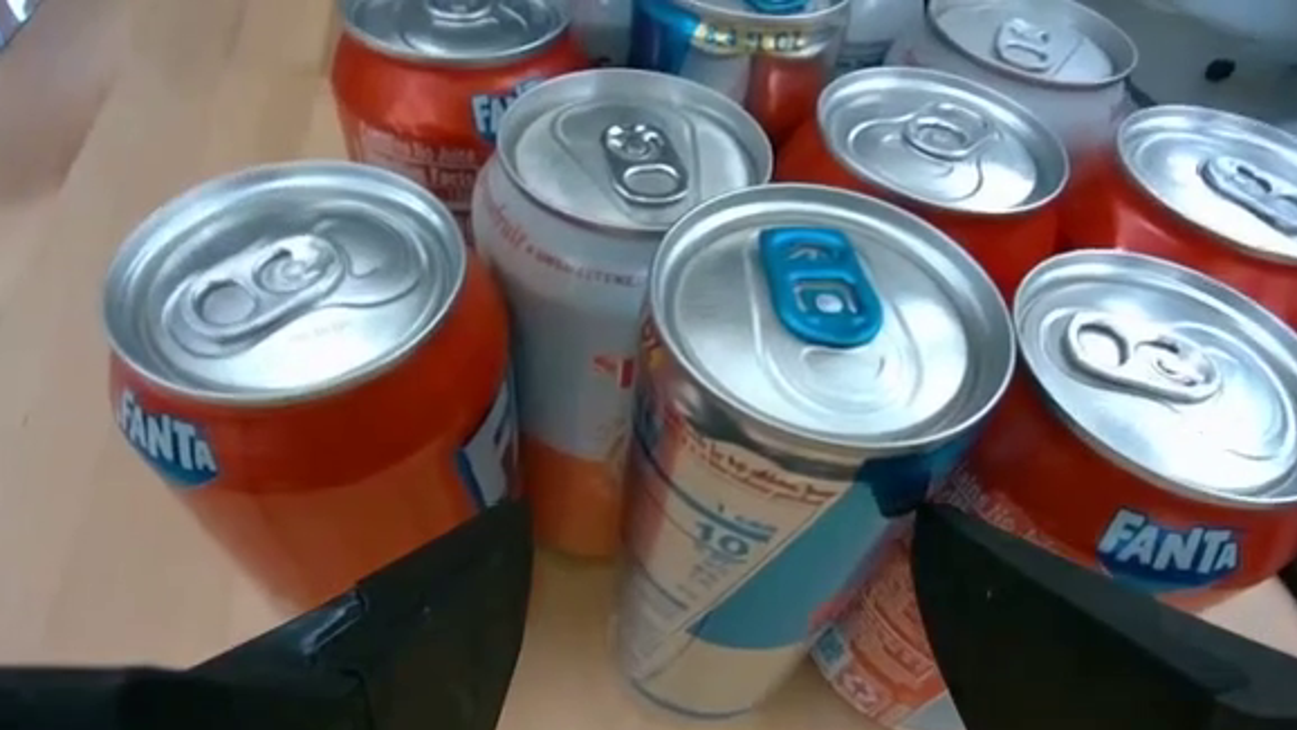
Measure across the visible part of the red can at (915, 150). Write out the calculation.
True span ≈ 5.8 cm
Edges: (819, 99), (1057, 225)
Apparent span = sqrt((1057 - 819)^2 + (225 - 99)^2) = 269 px
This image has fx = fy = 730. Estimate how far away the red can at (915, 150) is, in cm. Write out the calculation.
Depth = focal length * true span / apparent span = 730 * 5.8 / 269 = 15.7 cm
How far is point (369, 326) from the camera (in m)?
0.111
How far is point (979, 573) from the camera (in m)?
0.085
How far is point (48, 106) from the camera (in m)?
0.334
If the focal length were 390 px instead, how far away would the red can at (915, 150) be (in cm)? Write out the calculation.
Depth = focal length * true span / apparent span = 390 * 5.8 / 269 = 8.4 cm
